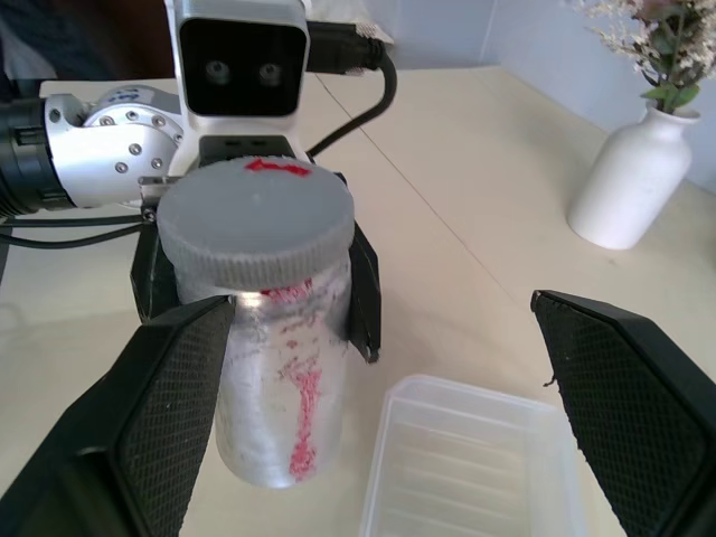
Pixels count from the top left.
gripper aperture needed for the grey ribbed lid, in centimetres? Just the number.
5
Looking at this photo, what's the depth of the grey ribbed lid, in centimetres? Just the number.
11
